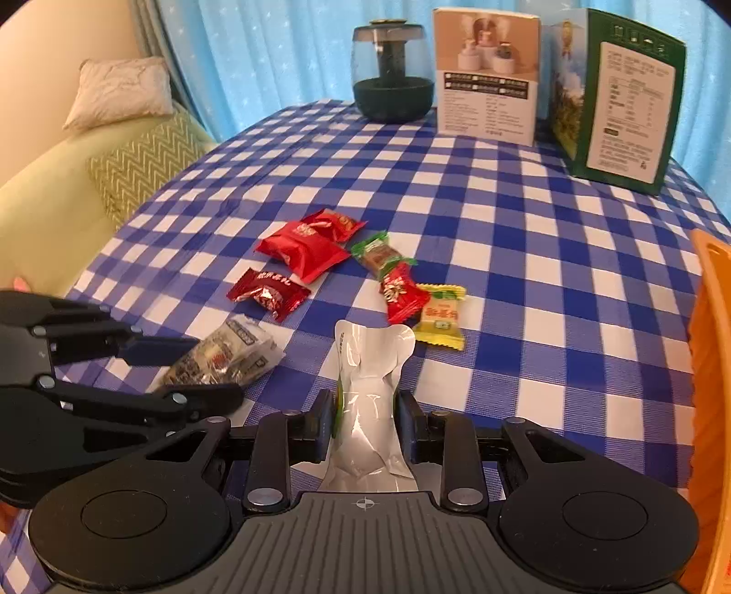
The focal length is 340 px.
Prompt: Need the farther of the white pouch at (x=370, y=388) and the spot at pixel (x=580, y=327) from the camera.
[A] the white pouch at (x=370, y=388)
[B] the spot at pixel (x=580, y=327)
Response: B

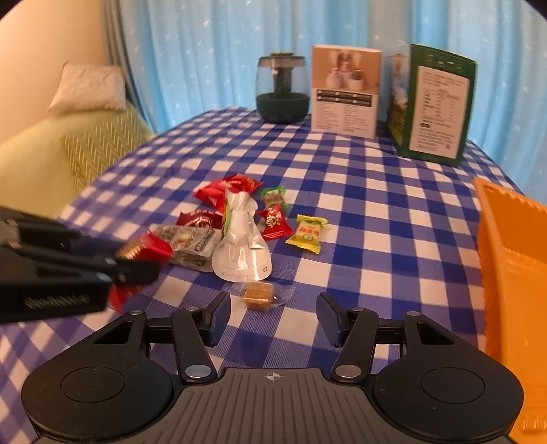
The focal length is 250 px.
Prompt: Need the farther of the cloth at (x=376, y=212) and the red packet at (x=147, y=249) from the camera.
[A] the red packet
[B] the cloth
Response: B

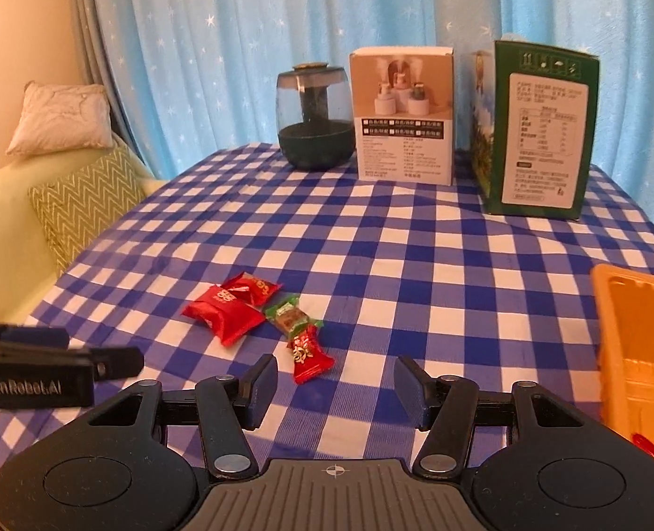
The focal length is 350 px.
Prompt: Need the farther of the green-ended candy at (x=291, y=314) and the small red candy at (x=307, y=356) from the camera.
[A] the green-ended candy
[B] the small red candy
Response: A

